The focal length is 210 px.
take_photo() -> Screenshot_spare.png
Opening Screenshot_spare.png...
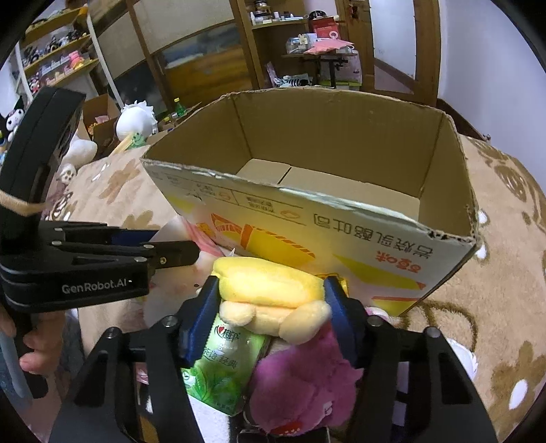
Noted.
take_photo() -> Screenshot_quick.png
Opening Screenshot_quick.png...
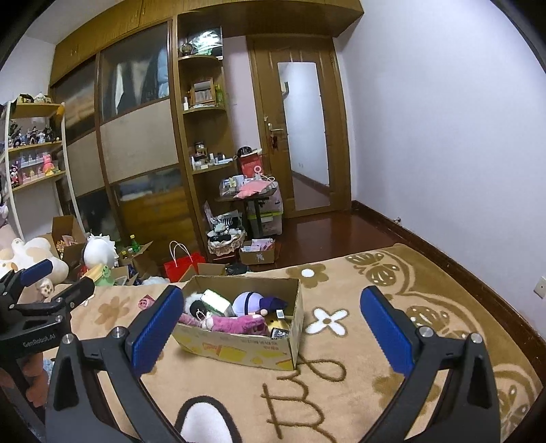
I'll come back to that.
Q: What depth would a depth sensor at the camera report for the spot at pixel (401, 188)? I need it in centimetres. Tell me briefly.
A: Close to 140.3 centimetres.
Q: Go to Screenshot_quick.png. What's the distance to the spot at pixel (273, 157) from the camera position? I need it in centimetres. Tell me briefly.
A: 192.9 centimetres.
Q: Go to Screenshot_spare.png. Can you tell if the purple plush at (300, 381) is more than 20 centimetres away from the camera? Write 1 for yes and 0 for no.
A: 0
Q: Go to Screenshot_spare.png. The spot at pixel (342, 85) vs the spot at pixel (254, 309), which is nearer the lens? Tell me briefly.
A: The spot at pixel (254, 309) is nearer.
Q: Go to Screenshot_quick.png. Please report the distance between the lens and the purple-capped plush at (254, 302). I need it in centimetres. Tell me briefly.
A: I'd estimate 37.3 centimetres.
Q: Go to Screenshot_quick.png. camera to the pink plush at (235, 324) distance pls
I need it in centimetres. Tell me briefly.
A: The camera is 30.5 centimetres from the pink plush at (235, 324).
